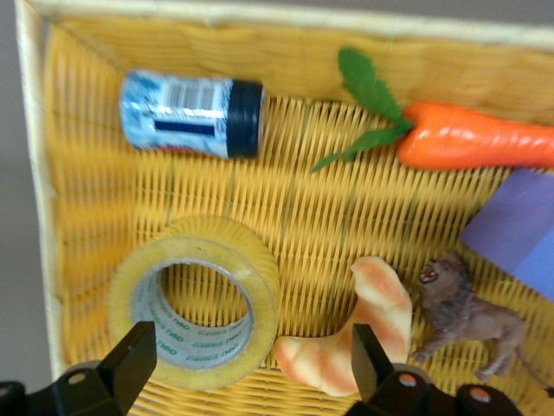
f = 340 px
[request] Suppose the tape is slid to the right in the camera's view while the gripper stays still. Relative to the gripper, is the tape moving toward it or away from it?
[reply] Toward it
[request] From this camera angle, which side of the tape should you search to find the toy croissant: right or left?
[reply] Right
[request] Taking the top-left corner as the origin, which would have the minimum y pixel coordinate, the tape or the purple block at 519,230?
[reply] The purple block
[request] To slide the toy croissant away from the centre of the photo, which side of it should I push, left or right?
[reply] Left
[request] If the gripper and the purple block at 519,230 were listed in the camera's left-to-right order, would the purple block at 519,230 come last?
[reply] Yes
